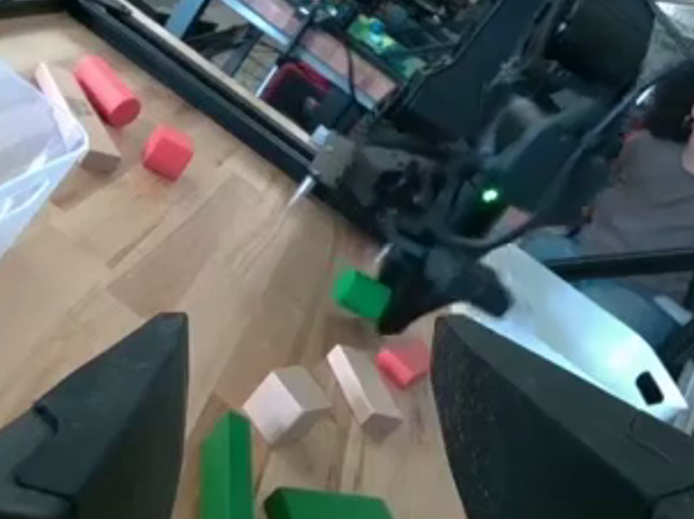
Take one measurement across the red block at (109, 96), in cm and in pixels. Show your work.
True size ~ 7.1 cm
Edge pixels: (80, 59), (130, 122)
Apparent size = sqrt((130 - 80)**2 + (122 - 59)**2) = 80 px
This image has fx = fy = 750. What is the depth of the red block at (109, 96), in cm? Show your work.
Distance from the camera = focal length * true size / apparent size = 750 * 7.1 / 80 = 66.6 cm
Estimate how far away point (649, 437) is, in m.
0.070
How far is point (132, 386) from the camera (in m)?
0.079
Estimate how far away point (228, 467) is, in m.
0.341
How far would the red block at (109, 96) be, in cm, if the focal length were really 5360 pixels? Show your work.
Distance from the camera = focal length * true size / apparent size = 5360 * 7.1 / 80 = 475.7 cm
